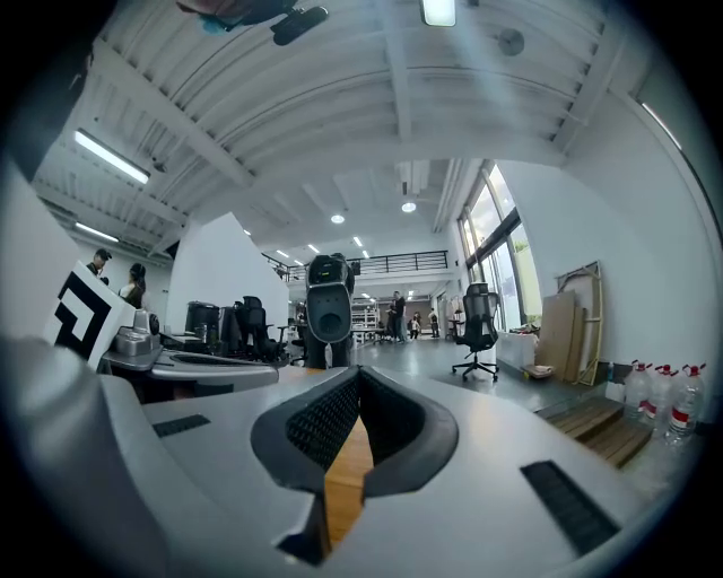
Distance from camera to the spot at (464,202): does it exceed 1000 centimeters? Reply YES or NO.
NO

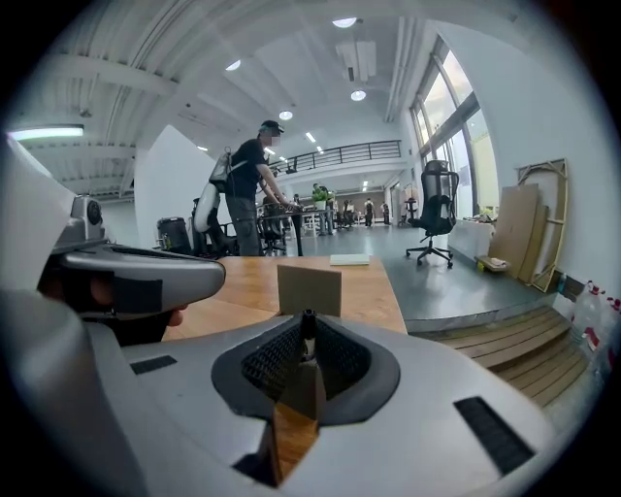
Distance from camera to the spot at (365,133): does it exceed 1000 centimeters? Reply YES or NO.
NO

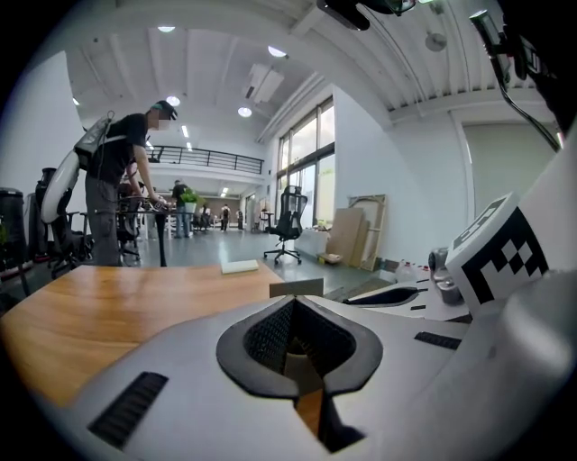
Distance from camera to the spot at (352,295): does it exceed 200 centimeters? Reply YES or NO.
NO

